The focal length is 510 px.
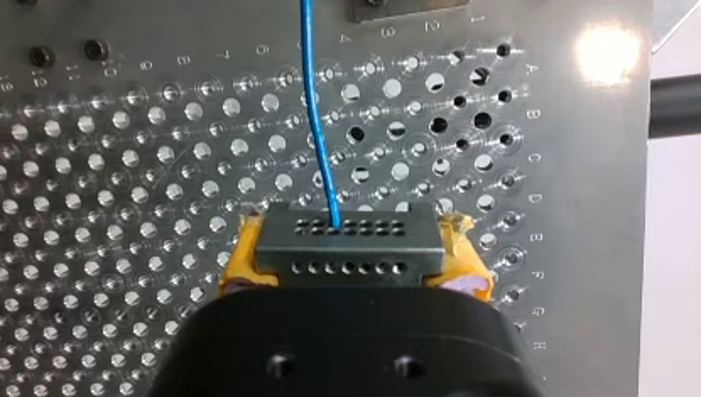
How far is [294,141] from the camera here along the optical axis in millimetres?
261

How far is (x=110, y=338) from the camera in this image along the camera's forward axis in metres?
0.30

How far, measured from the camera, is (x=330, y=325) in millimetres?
81

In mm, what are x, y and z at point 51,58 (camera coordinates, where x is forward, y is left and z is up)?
(263, 153, 72)

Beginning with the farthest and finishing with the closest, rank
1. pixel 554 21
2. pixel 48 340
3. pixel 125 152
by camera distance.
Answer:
pixel 48 340, pixel 125 152, pixel 554 21

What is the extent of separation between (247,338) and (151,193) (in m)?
0.22

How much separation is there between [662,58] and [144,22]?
26.4cm

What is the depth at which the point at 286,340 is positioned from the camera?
0.254ft

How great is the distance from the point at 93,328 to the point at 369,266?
251 mm

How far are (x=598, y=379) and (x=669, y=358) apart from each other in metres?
0.05

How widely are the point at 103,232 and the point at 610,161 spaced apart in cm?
27.2

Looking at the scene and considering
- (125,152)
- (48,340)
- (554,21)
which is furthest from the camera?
(48,340)

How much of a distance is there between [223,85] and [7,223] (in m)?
0.15

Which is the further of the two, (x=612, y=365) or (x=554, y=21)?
(x=612, y=365)

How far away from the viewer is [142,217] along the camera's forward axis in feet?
0.92

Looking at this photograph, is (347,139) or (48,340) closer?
(347,139)

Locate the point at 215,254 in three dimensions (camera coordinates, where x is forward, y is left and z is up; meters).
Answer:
(0.281, 0.075, -0.031)

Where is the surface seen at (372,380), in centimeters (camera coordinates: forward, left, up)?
(7.0, -0.3, -2.5)

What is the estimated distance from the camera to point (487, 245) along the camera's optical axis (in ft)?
0.91

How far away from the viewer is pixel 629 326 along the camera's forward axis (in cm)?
27.8

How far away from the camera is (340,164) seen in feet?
0.86

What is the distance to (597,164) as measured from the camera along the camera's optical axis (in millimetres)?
259

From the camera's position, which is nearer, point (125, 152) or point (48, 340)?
point (125, 152)
